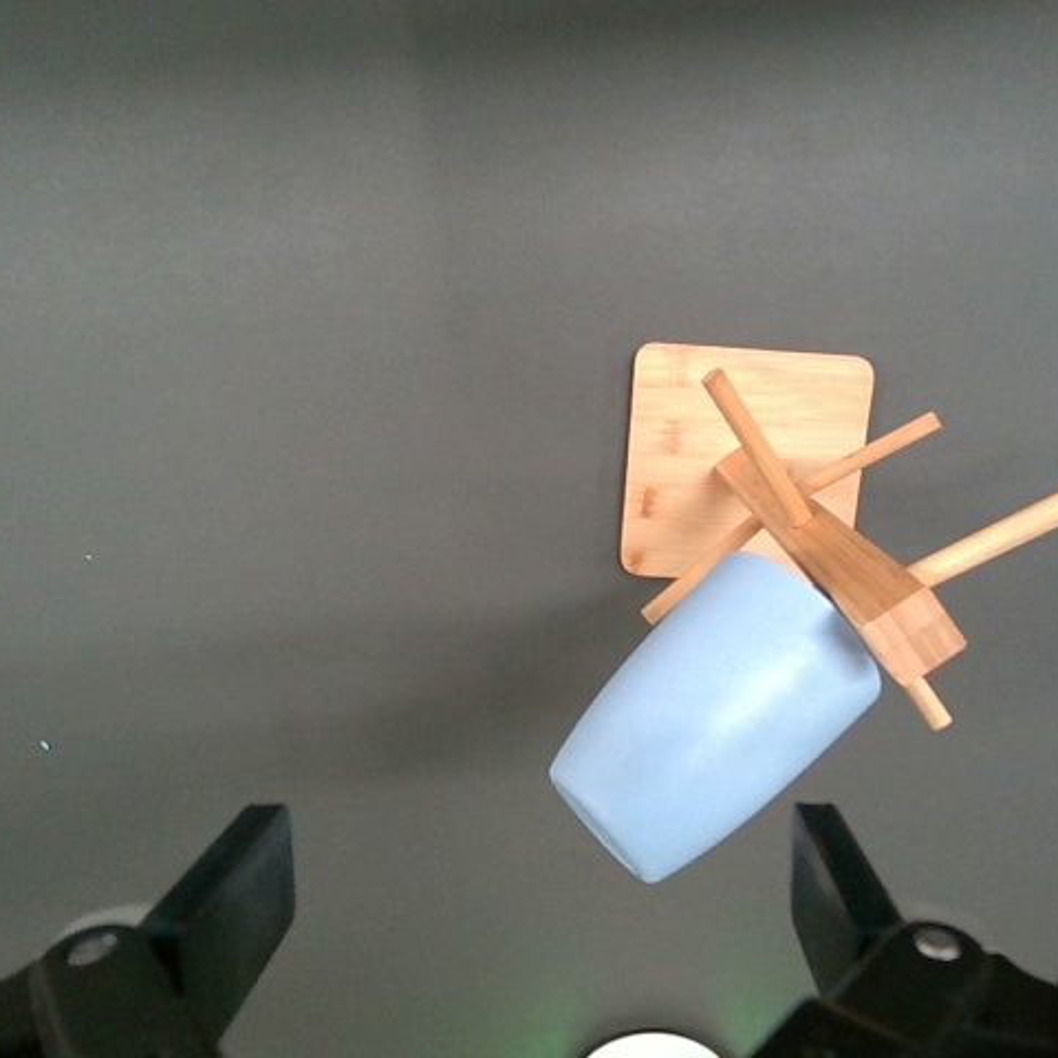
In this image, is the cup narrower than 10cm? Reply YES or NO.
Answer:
YES.
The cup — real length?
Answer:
11.1cm.
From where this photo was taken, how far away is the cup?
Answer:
28.3cm.
